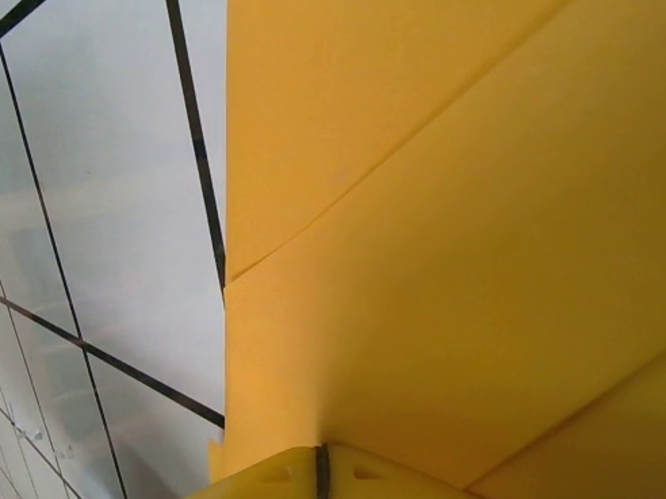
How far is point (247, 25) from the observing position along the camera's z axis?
7.8cm

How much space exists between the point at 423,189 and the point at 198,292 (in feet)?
0.204

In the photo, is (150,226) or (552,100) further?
(150,226)

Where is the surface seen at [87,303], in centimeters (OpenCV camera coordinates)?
(-7.7, 1.7, 16.4)

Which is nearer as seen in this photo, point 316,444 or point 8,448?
point 316,444

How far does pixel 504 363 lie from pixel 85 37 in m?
0.108

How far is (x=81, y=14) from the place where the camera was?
114mm

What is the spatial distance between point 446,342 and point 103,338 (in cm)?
12.8

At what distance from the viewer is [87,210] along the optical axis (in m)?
0.143

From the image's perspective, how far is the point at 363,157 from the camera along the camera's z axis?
0.229 feet

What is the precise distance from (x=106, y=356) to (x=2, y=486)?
0.487m

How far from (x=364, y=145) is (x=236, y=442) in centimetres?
7.7

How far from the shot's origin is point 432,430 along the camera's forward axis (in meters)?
0.074

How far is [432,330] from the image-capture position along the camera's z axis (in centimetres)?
6.9

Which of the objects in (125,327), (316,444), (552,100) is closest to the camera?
(552,100)

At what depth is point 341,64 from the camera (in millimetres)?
68

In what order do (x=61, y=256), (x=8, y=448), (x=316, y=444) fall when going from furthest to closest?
(x=8, y=448)
(x=61, y=256)
(x=316, y=444)

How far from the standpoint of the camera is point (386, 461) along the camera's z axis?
0.081m

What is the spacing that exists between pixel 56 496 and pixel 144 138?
28.9cm

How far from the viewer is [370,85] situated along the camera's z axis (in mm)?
66

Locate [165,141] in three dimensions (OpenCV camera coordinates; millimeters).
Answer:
(-32, -21, 104)

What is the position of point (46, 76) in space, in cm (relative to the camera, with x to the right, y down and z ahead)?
(-7.4, -4.5, 13.8)

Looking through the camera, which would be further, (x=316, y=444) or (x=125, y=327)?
(x=125, y=327)
